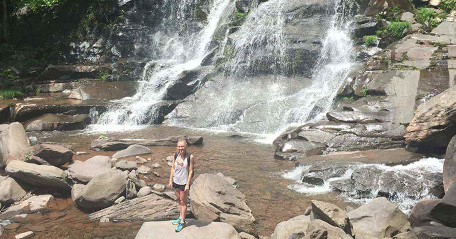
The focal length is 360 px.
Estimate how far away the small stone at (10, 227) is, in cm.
732.4
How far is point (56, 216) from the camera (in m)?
7.78
